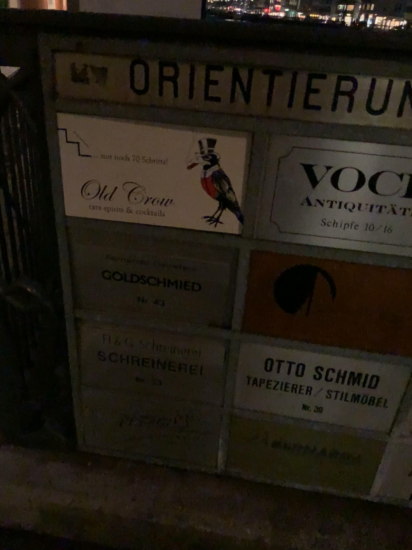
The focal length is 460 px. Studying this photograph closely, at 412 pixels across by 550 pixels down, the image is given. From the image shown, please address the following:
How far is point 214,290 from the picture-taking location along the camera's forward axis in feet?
2.89

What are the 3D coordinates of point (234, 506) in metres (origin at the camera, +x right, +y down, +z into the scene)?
(0.07, 0.55, 1.10)

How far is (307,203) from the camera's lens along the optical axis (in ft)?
2.48

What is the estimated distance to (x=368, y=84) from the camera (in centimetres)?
66

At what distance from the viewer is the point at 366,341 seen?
2.84 feet

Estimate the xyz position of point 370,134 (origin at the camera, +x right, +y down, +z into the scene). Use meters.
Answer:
(0.25, -0.21, 0.69)

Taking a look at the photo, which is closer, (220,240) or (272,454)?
(220,240)

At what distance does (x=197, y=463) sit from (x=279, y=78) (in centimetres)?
88

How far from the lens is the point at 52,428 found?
1256 millimetres

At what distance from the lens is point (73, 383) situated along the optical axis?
105 cm

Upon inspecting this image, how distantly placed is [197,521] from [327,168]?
2.80ft

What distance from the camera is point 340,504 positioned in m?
1.12

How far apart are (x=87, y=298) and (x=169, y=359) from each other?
21 centimetres

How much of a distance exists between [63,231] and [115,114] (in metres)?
0.24

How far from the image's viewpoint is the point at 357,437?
983 millimetres

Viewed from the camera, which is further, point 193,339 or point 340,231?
point 193,339

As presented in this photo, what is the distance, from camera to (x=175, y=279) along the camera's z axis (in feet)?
2.90

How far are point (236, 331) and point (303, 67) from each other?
1.59 ft

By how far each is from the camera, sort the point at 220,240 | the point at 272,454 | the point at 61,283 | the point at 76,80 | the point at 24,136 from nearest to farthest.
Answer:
the point at 76,80
the point at 220,240
the point at 61,283
the point at 272,454
the point at 24,136

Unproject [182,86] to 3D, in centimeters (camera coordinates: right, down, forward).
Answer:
(-4, -29, 70)

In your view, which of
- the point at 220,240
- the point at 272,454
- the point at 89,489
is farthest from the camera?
the point at 89,489

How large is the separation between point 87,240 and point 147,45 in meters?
0.36
